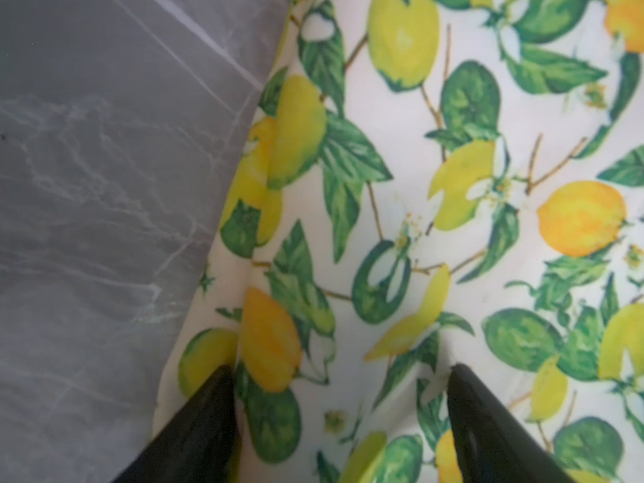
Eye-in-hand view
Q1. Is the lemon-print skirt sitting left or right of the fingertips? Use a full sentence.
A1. To reach the lemon-print skirt, the hand has to go right.

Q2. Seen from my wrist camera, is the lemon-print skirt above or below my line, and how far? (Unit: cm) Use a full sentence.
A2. In tool coordinates, the vertical delta from the gripper's pointing axis to the lemon-print skirt is 5.1 cm up.

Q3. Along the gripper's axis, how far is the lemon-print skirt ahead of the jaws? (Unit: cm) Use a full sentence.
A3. The remaining forward travel before the fingers are even with the lemon-print skirt is 1.6 cm.

